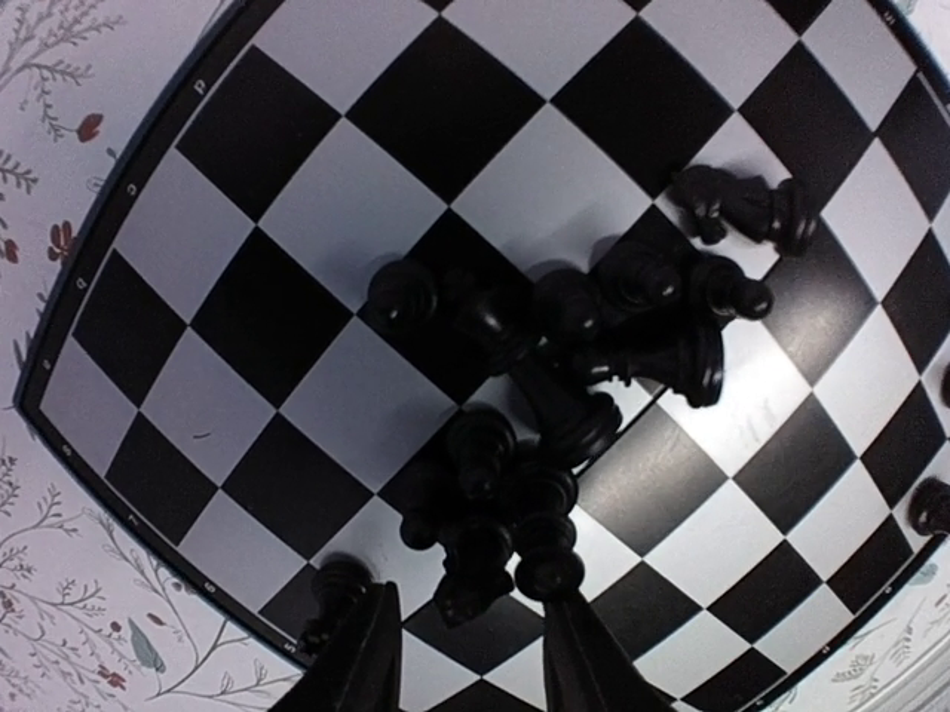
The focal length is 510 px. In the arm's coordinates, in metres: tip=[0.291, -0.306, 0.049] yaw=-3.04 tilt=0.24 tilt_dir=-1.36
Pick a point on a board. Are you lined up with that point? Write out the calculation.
Board: at (223, 193)
Going straight down, the gripper lands at: (472, 604)
Gap right in the image ≈ -0.059 m
Gap up in the image ≈ 0.084 m
Image right, in the arm's axes = (cos(yaw), sin(yaw)) = (cos(-3.04), sin(-3.04)) = (-0.995, -0.101)
Image up, in the arm's axes = (-sin(yaw), cos(yaw)) = (0.101, -0.995)
Move = gap right × image right + gap up × image up = -0.059 × (-0.995, -0.101) + 0.084 × (0.101, -0.995) = (0.067, -0.078) m
New position = tip + move = (0.291, -0.306) + (0.067, -0.078) = (0.358, -0.384) m
Distance to move = √(0.067² + (-0.078)²) = 0.103 m
Lined up (within 0.02 m)? 0.103 ≥ 0.02, so no
